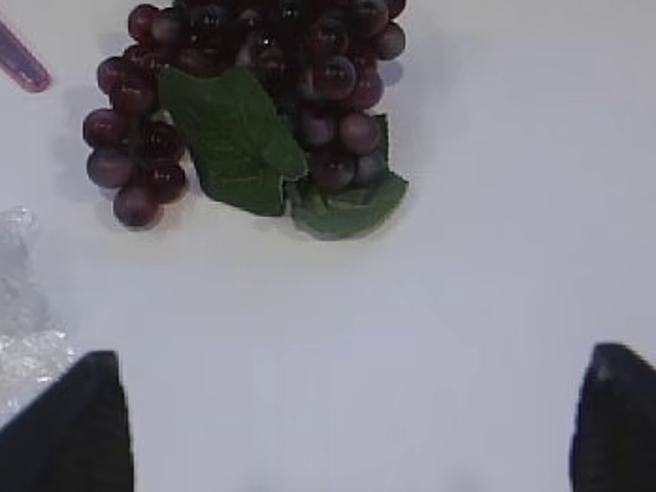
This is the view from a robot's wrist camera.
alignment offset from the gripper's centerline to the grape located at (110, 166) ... left by 9 cm and down by 8 cm
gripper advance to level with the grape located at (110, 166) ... 26 cm
